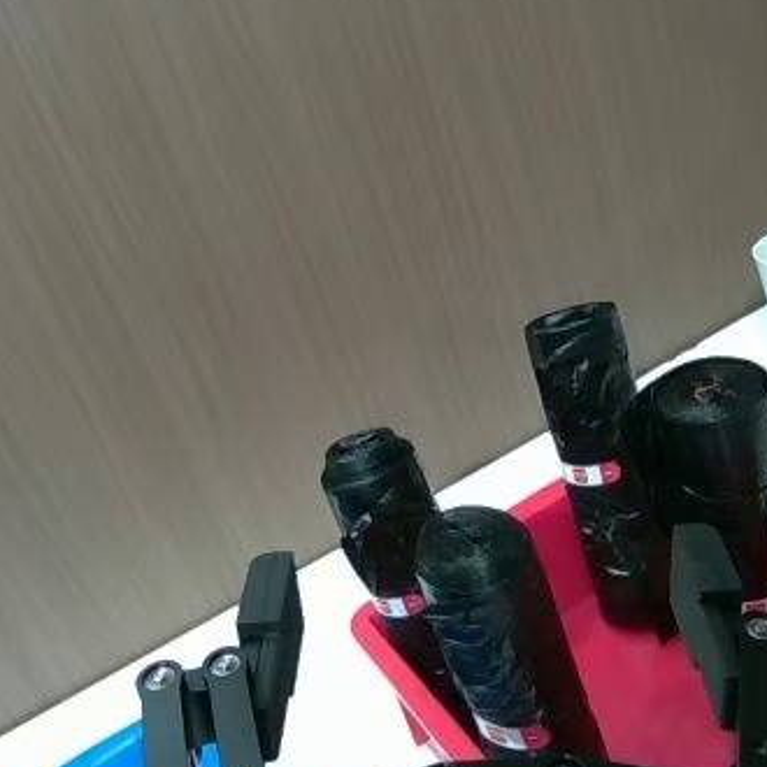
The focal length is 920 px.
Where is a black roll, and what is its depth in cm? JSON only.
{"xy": [493, 612], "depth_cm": 29.0}
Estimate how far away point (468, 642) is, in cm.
29.3
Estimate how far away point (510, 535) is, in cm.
30.0
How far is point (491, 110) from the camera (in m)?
0.603
